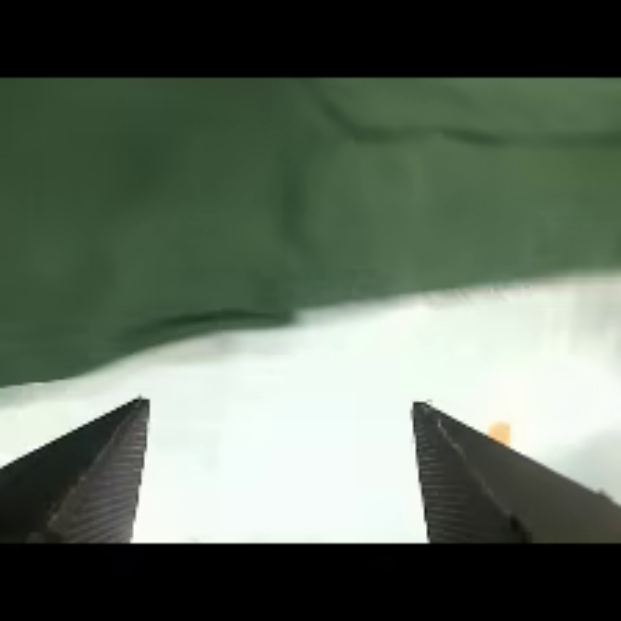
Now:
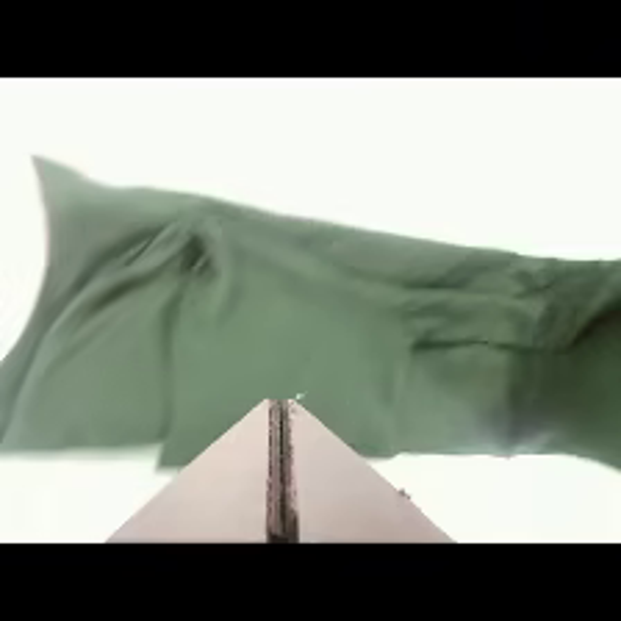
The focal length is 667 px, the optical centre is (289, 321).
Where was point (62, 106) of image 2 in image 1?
out of view
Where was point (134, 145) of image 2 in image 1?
out of view
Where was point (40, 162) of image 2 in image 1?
out of view
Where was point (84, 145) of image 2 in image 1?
out of view
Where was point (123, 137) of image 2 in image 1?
out of view
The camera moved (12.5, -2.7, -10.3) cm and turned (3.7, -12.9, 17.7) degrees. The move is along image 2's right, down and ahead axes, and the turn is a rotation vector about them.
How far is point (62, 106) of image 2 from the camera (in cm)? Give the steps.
In image 1: out of view, so can't triangulate
Estimated depth ≈ 37.4 cm
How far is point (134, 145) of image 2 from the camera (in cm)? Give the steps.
In image 1: out of view, so can't triangulate
Estimated depth ≈ 39.6 cm
